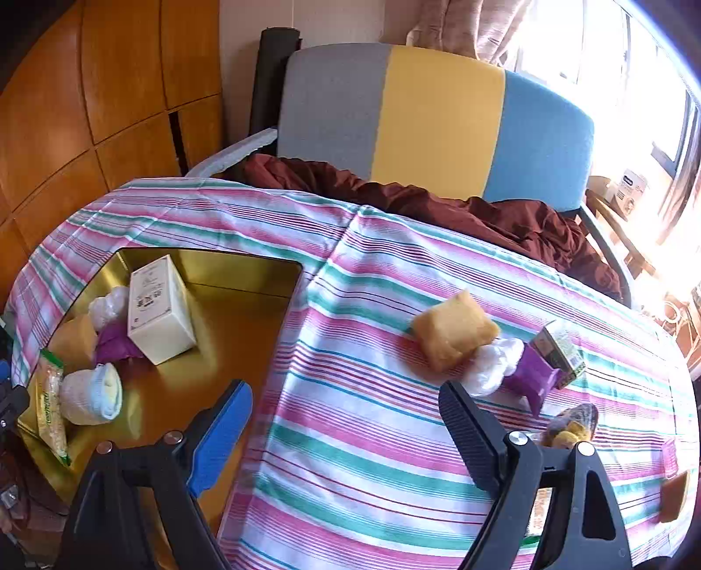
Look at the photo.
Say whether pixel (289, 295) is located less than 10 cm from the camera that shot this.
No
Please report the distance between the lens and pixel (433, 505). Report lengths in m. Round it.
Close to 0.15 m.
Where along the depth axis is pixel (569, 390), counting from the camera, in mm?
The camera is 212 mm from pixel (569, 390).
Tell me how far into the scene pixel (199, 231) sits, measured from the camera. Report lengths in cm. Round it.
Estimated at 35 cm.
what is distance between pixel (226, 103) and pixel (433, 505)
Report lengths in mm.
Straight line: 1598 mm.
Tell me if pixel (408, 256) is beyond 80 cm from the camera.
No
